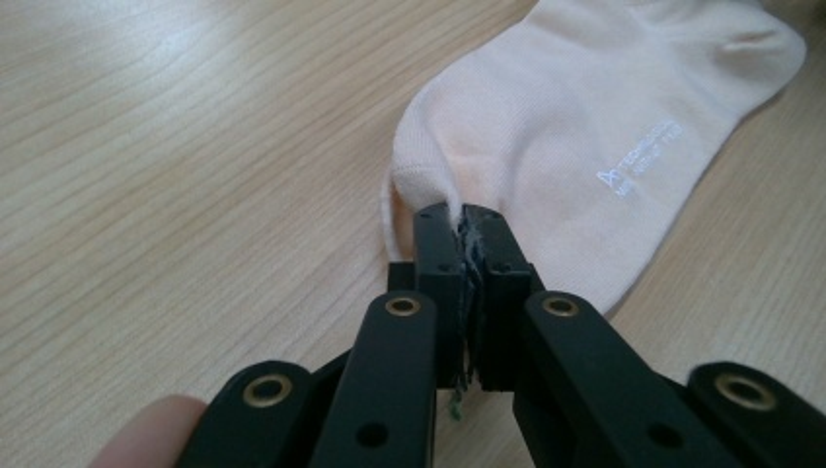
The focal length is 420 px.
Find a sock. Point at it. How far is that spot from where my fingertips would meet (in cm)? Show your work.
Where the fingertips would meet: at (449, 262), depth ~ 11.4 cm
Sock: at (565, 131), depth ~ 13.4 cm
Ahead = object depth - fingertip depth = 13.4 - 11.4 = 2.0 cm
Right of the fingertips ~ 3.9 cm
Down from the fingertips ~ -4.0 cm
Distance = sqrt(ahead**2 + right**2 + down**2) = sqrt(2.0**2 + 3.9**2 + (-4.0)**2) = 5.9 cm
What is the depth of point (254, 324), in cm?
11.2
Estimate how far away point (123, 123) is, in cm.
13.8
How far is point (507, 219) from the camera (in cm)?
11.4
